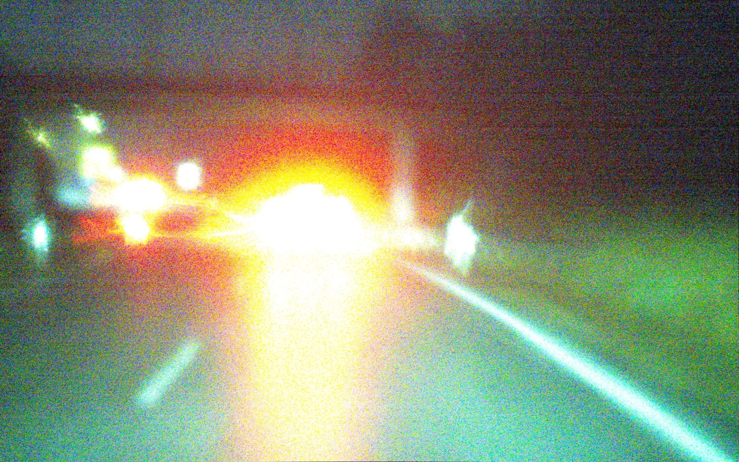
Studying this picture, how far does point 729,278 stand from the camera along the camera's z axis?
19757 millimetres

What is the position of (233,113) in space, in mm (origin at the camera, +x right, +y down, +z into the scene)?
(-5195, -4378, 51448)

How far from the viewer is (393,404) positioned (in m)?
10.3

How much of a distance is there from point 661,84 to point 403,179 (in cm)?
2763

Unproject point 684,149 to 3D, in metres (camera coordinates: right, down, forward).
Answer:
(7.21, -1.73, 29.99)

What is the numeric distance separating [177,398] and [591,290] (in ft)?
49.2

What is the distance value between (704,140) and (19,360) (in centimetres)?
2007

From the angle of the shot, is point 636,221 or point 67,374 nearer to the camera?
point 67,374

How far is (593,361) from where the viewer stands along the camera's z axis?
12.4 meters

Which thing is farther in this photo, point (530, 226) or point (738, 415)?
point (530, 226)

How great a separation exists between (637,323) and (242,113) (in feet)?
117

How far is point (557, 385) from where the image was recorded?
11389mm

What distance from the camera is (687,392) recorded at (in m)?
11.2

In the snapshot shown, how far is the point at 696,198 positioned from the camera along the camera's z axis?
2840 centimetres

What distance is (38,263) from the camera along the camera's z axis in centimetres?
2902

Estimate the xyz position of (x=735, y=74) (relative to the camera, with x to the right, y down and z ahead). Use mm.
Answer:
(7294, -2975, 26077)

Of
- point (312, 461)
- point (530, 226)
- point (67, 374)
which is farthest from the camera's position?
point (530, 226)

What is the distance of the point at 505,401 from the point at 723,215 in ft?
54.6

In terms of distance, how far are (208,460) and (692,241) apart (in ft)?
57.5

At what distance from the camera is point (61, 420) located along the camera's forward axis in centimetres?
930

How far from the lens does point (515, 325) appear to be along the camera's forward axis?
1687cm

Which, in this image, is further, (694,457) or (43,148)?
(43,148)

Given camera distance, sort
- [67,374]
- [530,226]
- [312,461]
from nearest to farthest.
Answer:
[312,461]
[67,374]
[530,226]
